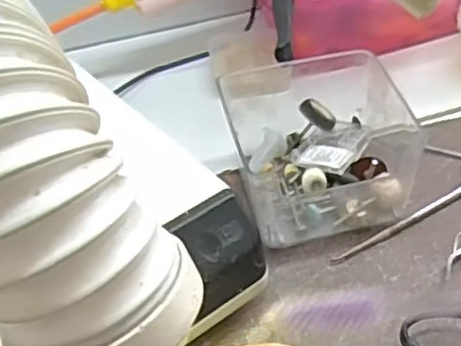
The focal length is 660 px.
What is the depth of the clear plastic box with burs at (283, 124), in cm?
39.4
